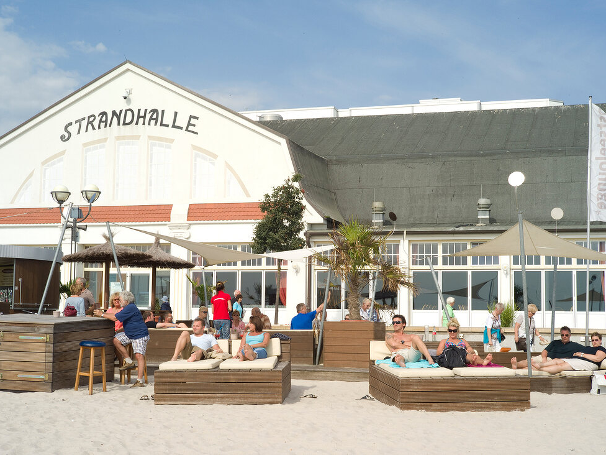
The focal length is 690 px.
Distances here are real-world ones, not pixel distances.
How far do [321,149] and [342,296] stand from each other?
6.23 metres

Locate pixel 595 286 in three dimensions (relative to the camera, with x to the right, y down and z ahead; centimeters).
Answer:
(713, 144, 1696)

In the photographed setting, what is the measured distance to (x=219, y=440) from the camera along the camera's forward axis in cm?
576

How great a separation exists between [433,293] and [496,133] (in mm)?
6292

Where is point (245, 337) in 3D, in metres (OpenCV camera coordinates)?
(-0.70, 1.35, 8.48)

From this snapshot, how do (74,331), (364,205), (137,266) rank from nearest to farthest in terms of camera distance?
(74,331), (137,266), (364,205)

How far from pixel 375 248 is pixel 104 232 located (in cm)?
1019

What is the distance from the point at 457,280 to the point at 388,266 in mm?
6918

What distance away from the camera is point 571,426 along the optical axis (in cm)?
668

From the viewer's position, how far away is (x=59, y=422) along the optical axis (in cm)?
625

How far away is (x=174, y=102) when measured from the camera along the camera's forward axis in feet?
64.1

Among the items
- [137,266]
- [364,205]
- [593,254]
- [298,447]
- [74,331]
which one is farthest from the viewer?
[364,205]

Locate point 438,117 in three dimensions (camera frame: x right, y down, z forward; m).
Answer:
(4.47, -3.63, 23.01)

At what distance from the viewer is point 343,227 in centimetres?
1216

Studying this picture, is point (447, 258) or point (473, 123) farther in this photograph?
point (473, 123)

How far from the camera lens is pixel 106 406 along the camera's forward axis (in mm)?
7234

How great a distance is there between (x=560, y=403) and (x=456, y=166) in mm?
12322

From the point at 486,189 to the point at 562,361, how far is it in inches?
406

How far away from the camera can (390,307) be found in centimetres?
1771

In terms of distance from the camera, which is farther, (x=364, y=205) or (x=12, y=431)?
(x=364, y=205)

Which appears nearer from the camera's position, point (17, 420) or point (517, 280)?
point (17, 420)

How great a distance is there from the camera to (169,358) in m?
10.7

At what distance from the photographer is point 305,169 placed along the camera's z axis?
730 inches
